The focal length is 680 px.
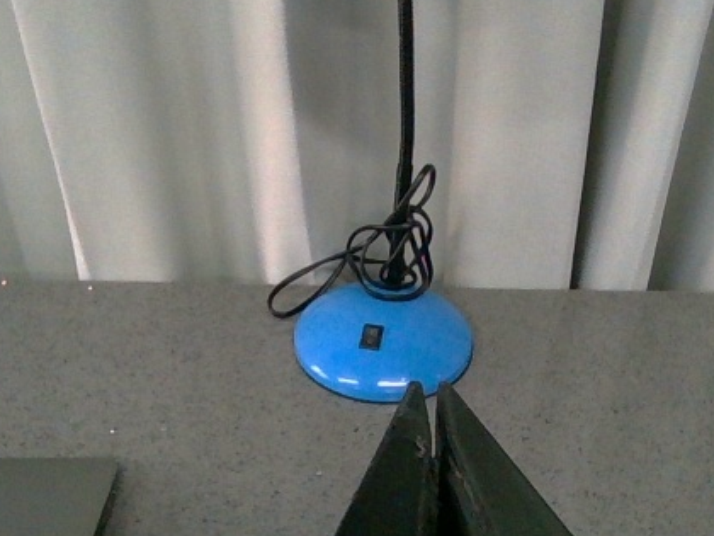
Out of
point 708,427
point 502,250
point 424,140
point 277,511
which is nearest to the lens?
point 277,511

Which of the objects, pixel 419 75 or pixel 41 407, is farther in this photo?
pixel 419 75

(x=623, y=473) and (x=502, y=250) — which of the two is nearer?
(x=623, y=473)

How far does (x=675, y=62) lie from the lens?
1.587 ft

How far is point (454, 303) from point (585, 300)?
117 millimetres

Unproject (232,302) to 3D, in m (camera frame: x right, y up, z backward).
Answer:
(-0.108, -0.029, -0.585)

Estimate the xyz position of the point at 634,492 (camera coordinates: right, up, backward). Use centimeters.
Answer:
(17.1, -13.8, -41.9)

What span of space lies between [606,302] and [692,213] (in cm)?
10.9

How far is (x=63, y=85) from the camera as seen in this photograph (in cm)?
50.3

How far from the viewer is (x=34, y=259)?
2.135 ft

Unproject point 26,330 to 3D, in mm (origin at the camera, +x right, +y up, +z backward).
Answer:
(-267, -51, -545)

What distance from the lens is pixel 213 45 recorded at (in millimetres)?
528

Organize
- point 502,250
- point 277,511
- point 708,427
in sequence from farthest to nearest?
point 502,250
point 708,427
point 277,511

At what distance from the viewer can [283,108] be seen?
1.670 ft

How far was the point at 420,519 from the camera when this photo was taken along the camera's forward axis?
72 millimetres

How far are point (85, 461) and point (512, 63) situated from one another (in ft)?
1.309

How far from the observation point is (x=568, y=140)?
0.525 m

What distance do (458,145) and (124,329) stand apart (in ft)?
1.007

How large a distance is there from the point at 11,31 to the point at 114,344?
259 mm

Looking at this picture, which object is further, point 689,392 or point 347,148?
point 347,148

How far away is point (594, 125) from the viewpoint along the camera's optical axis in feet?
1.775

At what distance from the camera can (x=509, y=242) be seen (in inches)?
23.01

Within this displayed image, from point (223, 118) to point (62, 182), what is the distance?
14.3 centimetres
